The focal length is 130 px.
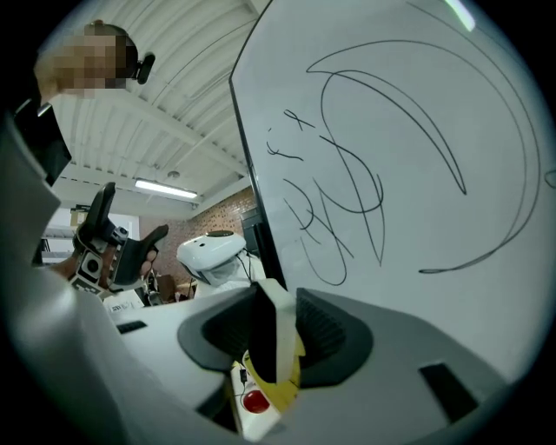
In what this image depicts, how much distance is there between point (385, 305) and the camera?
3.03 inches

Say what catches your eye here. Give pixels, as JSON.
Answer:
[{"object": "eraser", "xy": [275, 342]}, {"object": "yellow whiteboard box", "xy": [280, 388]}]

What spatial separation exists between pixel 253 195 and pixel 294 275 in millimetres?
2665

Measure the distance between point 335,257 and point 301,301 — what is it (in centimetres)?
5.4

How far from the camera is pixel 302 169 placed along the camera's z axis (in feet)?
0.449

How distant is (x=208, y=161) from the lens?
87.03 inches

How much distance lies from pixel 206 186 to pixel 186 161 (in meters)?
1.029

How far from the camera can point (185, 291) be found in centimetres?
300.4

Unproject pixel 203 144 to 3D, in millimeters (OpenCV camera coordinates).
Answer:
(-1079, -1157, 1667)

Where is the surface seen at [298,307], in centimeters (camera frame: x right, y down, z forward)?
(1.8, 6.7, 9.1)

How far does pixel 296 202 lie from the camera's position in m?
0.153

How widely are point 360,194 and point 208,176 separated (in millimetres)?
3167

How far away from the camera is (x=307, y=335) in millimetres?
76

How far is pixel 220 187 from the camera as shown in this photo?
10.175 ft

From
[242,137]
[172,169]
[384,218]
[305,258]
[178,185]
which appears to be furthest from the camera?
[178,185]

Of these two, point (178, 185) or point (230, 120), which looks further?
point (178, 185)

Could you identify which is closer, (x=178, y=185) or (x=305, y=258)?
(x=305, y=258)

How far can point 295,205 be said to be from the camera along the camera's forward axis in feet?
0.506
